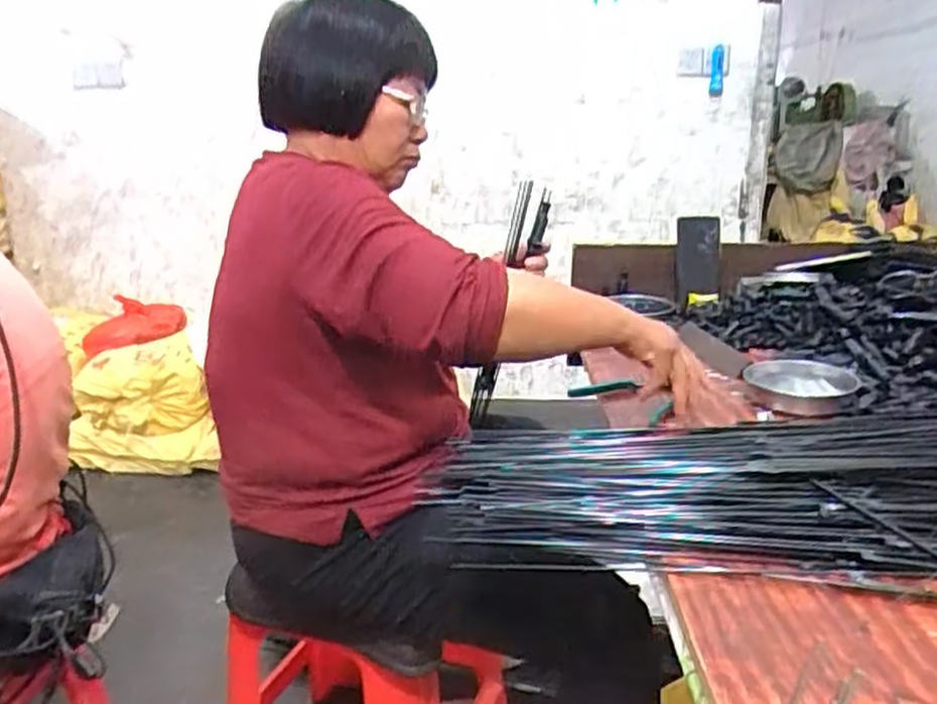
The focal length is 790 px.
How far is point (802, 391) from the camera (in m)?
0.992
